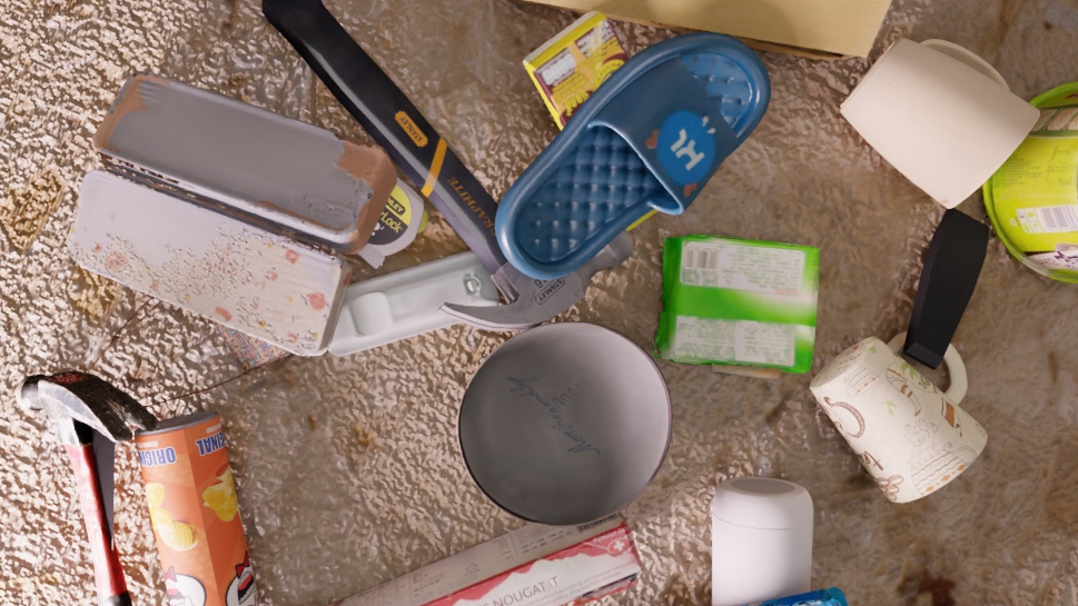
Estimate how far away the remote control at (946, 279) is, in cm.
73.1
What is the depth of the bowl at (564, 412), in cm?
73.9
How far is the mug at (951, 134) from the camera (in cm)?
71.7
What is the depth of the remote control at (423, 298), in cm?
75.4
